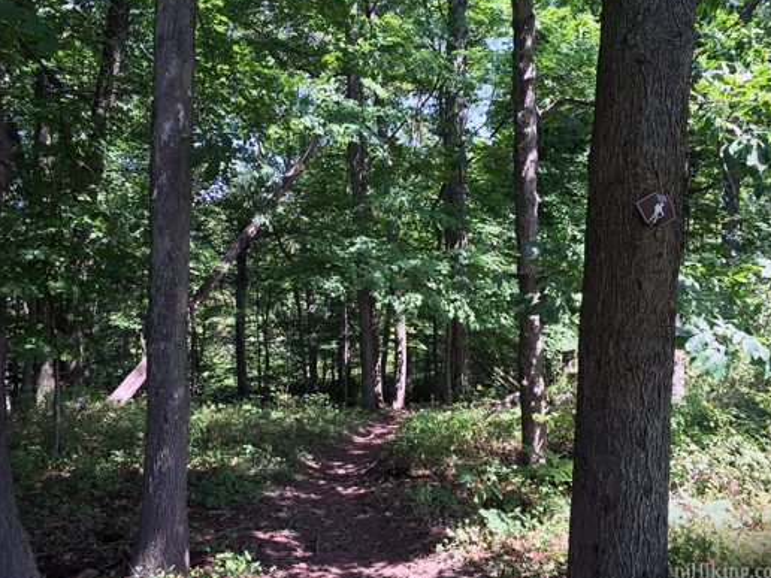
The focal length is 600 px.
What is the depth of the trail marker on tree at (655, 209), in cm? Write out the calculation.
Opposite edges: (640, 217), (671, 201)
Real span ~ 15.4 cm
Apparent span = sqrt((671 - 640)**2 + (217 - 201)**2) = 35 px
Distance from the camera = focal length * real span / apparent span = 600 * 15.4 / 35 = 264.0 cm
